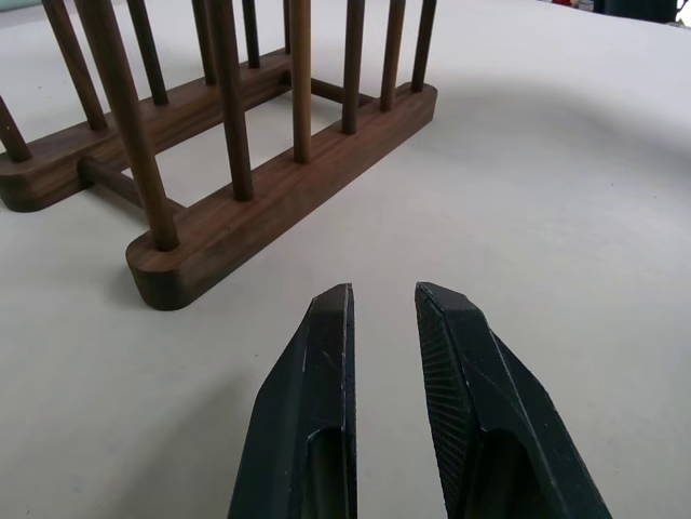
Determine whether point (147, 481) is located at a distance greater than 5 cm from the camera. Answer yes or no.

Yes

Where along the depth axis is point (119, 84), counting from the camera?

The depth at point (119, 84) is 11.2 cm.

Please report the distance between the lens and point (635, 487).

Point (635, 487) appears at a camera distance of 11.4 cm.

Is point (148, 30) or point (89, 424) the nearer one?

Of point (148, 30) and point (89, 424), nearest the camera position is point (89, 424).

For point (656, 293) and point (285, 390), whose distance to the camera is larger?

In this photo, of point (656, 293) and point (285, 390), the more distant one is point (656, 293).

